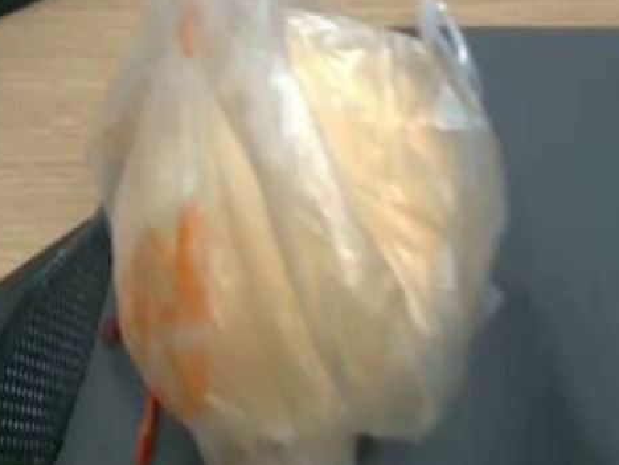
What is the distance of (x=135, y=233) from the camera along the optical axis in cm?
13.6

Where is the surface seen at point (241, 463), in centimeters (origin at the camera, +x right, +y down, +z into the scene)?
(-1.5, 3.8, 14.6)

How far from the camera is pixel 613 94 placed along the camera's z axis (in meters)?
0.222

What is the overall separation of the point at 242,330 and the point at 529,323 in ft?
0.277

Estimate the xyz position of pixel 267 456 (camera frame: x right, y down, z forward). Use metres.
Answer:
(-0.009, 0.036, 0.144)

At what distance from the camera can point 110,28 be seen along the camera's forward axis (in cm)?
28.3

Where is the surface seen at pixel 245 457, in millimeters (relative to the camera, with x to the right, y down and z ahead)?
(-14, 37, 145)

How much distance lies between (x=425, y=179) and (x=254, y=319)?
0.138 ft

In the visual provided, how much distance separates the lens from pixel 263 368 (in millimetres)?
133

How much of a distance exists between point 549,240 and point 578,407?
1.67 inches

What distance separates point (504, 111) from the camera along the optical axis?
0.222 meters

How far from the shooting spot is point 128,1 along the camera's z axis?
0.294m

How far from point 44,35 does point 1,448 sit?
233mm

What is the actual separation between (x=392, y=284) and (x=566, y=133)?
0.370 ft

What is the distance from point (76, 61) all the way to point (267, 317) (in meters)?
0.183

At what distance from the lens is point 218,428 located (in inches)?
5.52

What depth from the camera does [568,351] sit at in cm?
16.8

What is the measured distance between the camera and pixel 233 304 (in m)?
0.130
